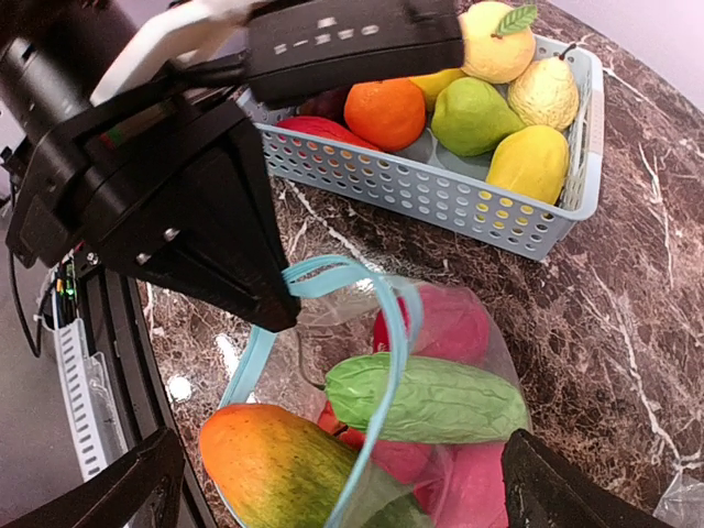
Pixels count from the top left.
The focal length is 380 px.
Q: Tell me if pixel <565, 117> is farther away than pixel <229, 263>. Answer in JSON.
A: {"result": true}
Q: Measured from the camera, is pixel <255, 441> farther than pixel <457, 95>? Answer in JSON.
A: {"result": false}
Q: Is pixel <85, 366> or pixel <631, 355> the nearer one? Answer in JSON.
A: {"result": "pixel <631, 355>"}
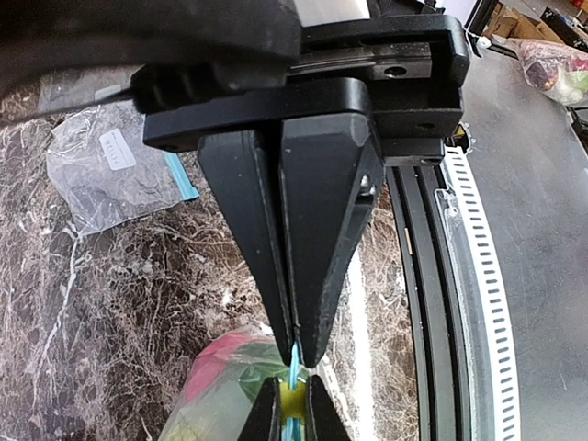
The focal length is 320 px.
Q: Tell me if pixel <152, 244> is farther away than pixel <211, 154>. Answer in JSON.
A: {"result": true}
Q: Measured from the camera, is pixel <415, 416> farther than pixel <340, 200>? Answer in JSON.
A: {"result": true}
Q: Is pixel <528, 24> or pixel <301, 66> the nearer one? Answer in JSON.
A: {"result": "pixel <301, 66>"}
